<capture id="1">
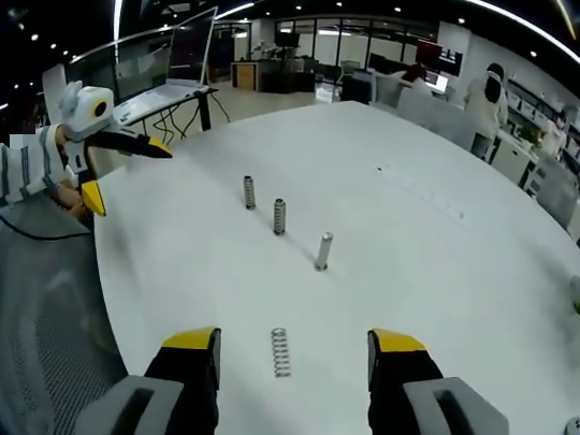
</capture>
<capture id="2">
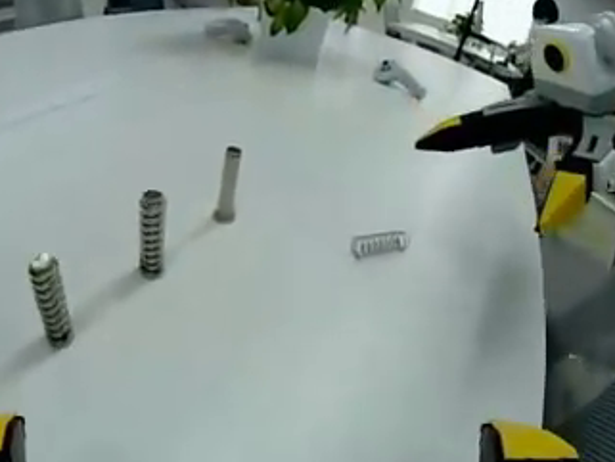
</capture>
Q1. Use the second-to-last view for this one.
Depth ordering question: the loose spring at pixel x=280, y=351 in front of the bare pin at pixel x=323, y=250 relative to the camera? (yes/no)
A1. Yes.

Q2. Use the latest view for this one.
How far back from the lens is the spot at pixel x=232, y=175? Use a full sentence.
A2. The camera sees the spot at pixel x=232, y=175 at a depth of 28.5cm.

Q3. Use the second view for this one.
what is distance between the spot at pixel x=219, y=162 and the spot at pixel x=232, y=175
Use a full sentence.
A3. distance from the spot at pixel x=219, y=162 to the spot at pixel x=232, y=175 is roughly 10.5cm

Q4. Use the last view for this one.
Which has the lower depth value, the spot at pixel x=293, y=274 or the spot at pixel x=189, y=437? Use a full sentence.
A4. Between the spot at pixel x=189, y=437 and the spot at pixel x=293, y=274, the nearer to the camera turns out to be the spot at pixel x=189, y=437.

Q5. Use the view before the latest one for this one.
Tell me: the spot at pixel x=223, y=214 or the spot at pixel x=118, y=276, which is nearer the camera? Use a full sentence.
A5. Of the spot at pixel x=223, y=214 and the spot at pixel x=118, y=276, the shallower in depth is the spot at pixel x=118, y=276.

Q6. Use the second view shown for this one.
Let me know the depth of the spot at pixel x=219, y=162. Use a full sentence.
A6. The range from the camera to the spot at pixel x=219, y=162 is 38.2cm.

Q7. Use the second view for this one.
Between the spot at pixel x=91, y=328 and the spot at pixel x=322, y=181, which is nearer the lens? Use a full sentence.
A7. The spot at pixel x=322, y=181 and the spot at pixel x=91, y=328 differ in depth, and the closer of them is the spot at pixel x=91, y=328.

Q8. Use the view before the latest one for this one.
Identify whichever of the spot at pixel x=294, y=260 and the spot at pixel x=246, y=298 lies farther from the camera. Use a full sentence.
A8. Between the spot at pixel x=246, y=298 and the spot at pixel x=294, y=260, the one that lies farther from the camera is the spot at pixel x=294, y=260.

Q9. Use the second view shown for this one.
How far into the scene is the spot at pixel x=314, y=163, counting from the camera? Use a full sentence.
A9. The camera is separated from the spot at pixel x=314, y=163 by 42.5cm.

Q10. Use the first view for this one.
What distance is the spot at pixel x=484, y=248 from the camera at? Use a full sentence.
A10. Along the camera's viewing axis, the spot at pixel x=484, y=248 is 32.0cm out.

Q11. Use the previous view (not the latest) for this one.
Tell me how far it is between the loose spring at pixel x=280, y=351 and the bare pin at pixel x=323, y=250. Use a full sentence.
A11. A straight line from the loose spring at pixel x=280, y=351 to the bare pin at pixel x=323, y=250 would be 12.5cm long.

